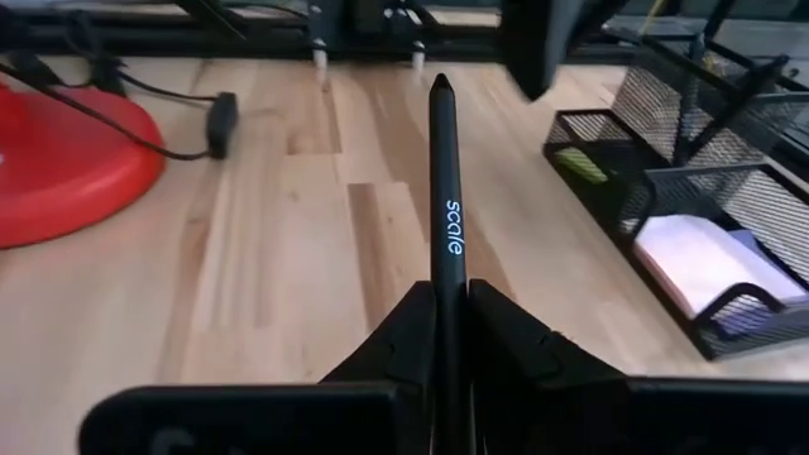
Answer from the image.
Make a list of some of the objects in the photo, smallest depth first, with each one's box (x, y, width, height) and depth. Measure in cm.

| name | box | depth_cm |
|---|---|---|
| red round base | [0, 86, 164, 162] | 23.6 |
| white paper stack | [636, 215, 172, 103] | 25.5 |
| black mesh desk organizer | [545, 37, 264, 322] | 27.9 |
| yellow sticky note | [557, 148, 51, 37] | 32.3 |

